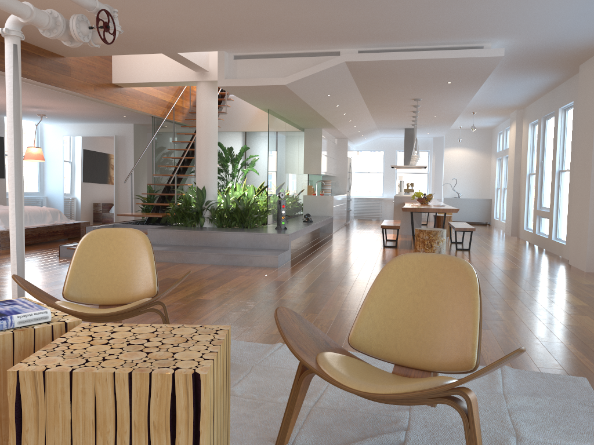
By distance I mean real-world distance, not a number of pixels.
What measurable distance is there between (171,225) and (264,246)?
2.09m

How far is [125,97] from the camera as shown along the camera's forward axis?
8421 mm

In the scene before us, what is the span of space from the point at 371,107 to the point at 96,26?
21.5ft

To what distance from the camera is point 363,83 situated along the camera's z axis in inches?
295

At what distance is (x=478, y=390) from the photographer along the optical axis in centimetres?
260

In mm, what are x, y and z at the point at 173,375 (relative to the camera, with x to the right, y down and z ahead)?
(-339, 422, 1416)

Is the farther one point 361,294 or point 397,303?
point 361,294

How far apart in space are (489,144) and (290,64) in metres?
10.00

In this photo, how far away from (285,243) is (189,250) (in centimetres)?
129

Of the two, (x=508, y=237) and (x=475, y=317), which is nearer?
(x=475, y=317)

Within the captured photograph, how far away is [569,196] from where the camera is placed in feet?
25.0

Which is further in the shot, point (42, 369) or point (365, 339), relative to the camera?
point (365, 339)

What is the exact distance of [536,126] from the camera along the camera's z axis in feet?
33.3

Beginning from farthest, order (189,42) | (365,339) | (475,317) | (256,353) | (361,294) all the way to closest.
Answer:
1. (189,42)
2. (361,294)
3. (256,353)
4. (365,339)
5. (475,317)

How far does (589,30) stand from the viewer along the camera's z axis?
5401 millimetres

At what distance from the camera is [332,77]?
22.1ft

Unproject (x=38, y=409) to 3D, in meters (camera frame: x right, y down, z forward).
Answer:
(-0.71, 0.52, 1.41)

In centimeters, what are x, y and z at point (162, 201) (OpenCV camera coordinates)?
(-232, -36, 891)

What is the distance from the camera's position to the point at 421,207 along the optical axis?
27.9 ft

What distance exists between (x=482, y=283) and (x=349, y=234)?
547 cm

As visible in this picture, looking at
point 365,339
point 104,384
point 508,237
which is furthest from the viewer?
point 508,237

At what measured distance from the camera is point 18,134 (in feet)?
13.0

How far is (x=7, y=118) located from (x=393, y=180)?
1309 cm
